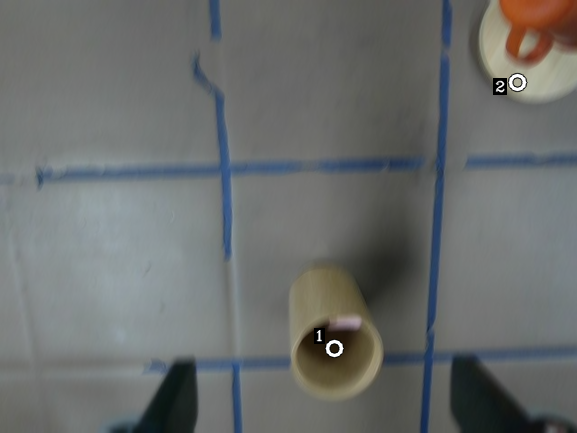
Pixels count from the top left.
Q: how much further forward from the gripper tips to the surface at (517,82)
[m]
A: Close to 0.286 m.
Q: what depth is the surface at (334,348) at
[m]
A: The camera is 0.441 m from the surface at (334,348).
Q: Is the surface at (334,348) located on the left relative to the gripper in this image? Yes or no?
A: No
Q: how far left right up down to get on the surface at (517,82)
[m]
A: Slide 0.223 m to the right and 0.171 m up.
